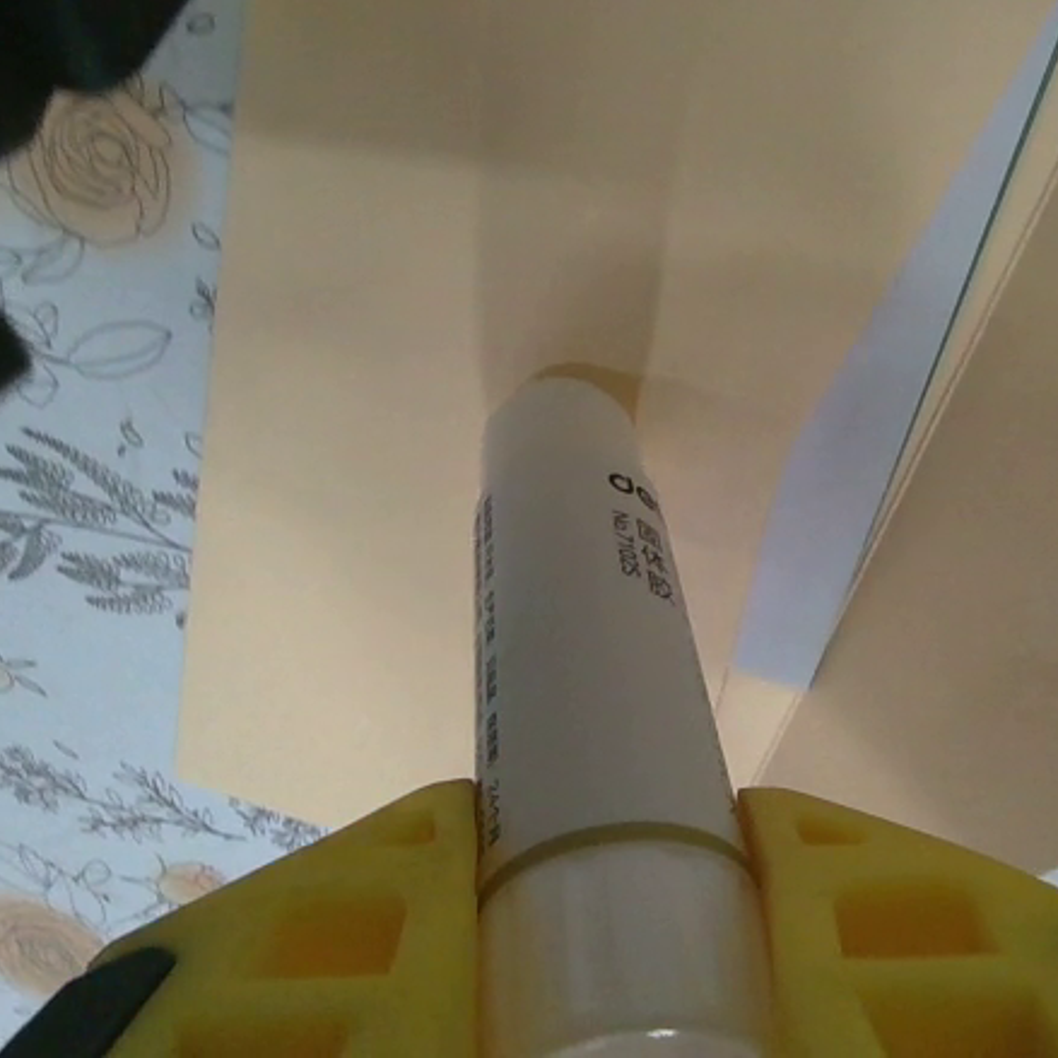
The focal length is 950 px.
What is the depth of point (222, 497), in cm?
16.4
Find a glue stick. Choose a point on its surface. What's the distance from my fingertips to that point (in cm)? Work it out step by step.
Where the fingertips would meet: pixel (621, 837), depth ≈ 9.3 cm
Glue stick: pixel (579, 601), depth ≈ 9.6 cm
Forward = object depth - fingertip depth = 9.6 - 9.3 = 0.3 cm
Right of the fingertips ≈ -0.4 cm
Down from the fingertips ≈ -2.3 cm
Distance = √(forward² + right² + down²) = √(0.3² + (-0.4)² + (-2.3)²) = 2.4 cm
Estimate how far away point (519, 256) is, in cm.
13.5
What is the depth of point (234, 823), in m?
0.20
